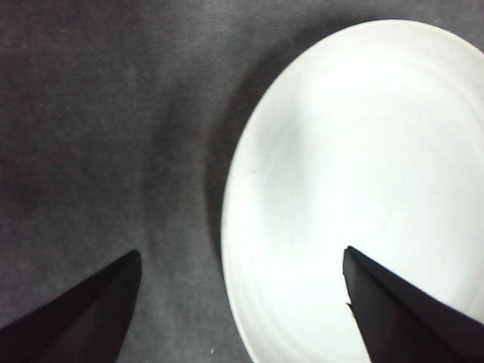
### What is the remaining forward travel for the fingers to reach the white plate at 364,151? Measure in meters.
0.087

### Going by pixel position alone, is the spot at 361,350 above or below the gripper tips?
below

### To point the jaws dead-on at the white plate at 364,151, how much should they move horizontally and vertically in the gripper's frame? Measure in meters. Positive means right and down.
[0.065, -0.011]

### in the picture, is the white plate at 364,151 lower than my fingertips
no

